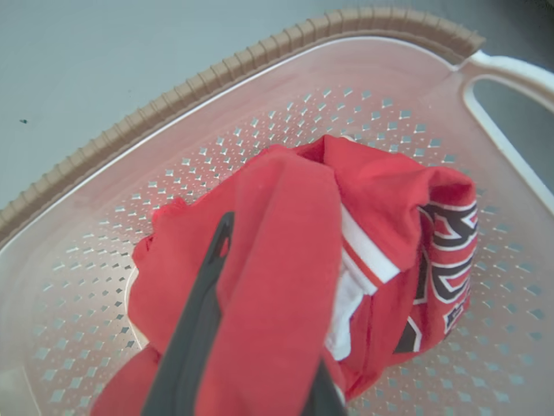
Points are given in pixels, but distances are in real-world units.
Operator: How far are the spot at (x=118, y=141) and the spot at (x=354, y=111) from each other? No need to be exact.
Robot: The distance is about 14cm.
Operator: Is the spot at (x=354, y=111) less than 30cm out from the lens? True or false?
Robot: true
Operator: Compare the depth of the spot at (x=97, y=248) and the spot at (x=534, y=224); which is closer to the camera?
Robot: The spot at (x=534, y=224) is closest.
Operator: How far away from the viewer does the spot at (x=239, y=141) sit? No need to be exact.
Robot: Roughly 18cm from the viewpoint.
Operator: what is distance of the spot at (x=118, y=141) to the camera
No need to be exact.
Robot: 12cm or so.
